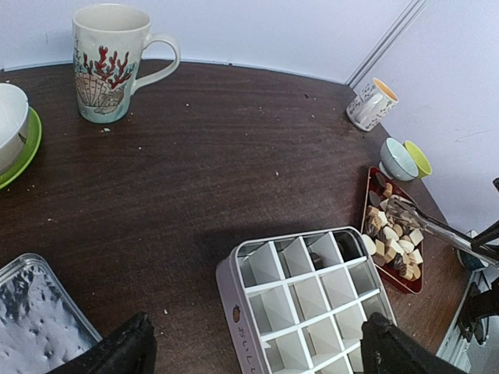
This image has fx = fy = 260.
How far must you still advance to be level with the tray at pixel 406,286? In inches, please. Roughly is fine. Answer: Something like 9 inches.
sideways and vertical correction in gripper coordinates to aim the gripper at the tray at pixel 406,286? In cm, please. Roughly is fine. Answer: It's 26 centimeters right and 22 centimeters down.
